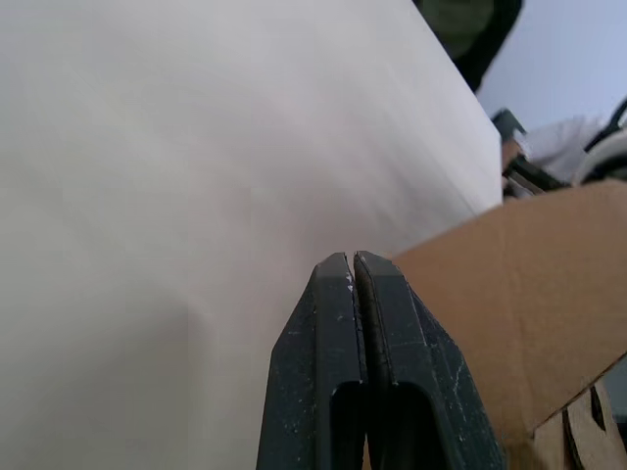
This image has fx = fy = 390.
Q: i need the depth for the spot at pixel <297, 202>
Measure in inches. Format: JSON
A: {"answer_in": 6.5}
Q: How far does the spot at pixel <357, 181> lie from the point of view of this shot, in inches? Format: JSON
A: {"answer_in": 8.4}
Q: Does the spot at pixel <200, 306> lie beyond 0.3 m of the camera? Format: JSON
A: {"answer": false}
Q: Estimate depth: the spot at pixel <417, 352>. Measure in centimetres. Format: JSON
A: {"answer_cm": 6.1}
